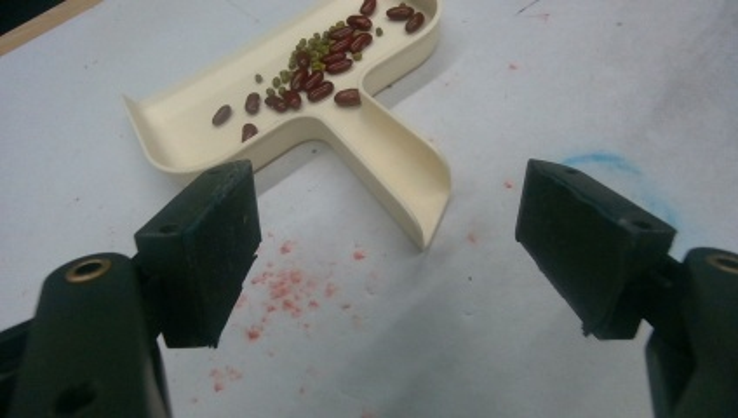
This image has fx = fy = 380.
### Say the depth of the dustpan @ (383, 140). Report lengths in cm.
18.3

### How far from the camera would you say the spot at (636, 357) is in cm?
11.9

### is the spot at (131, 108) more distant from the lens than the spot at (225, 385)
yes

